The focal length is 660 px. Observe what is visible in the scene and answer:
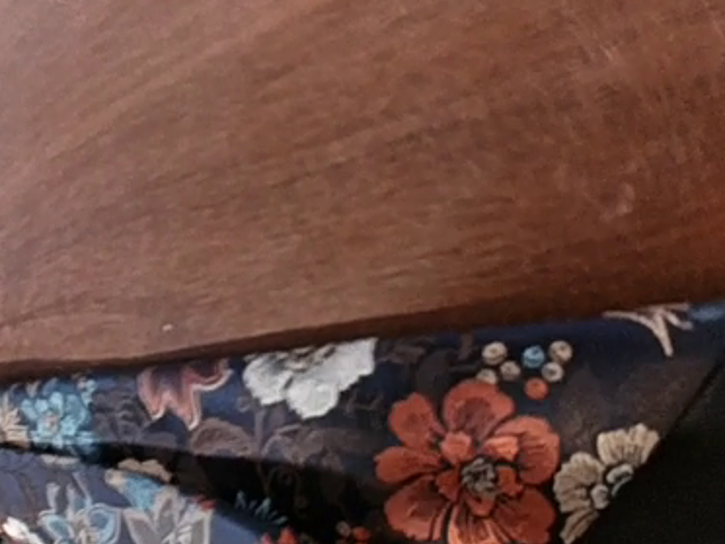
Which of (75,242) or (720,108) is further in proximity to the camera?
(75,242)

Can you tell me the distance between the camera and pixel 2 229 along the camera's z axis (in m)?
0.164

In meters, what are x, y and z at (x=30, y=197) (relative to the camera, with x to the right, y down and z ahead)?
(-0.085, -0.019, 0.154)

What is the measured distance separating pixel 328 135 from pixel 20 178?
0.321 ft

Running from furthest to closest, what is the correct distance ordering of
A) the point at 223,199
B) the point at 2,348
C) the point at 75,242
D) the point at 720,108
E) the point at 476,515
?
the point at 2,348 → the point at 75,242 → the point at 223,199 → the point at 476,515 → the point at 720,108

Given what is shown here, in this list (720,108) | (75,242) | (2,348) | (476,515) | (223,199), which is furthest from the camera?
(2,348)

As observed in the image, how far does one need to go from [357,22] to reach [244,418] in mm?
71

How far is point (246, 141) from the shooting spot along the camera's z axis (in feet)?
0.372

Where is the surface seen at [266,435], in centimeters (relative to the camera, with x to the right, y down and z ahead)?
(-1.7, 2.9, 11.5)

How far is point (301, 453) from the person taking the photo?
0.111 metres

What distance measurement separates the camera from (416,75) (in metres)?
0.095

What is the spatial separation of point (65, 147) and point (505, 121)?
4.12 inches

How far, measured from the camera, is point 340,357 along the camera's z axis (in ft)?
0.345

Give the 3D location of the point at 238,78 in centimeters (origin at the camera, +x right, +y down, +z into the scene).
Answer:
(-2.2, -3.4, 11.2)

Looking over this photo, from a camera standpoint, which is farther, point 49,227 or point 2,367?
point 2,367

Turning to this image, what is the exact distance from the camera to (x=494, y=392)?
0.295 feet

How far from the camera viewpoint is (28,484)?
6.07 inches

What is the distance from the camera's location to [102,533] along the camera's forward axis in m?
0.137

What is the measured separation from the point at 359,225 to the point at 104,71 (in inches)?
2.80

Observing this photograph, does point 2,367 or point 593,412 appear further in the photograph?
point 2,367

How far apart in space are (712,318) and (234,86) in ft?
0.281

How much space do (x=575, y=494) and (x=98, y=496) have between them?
4.13 inches

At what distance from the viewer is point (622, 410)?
8.0cm
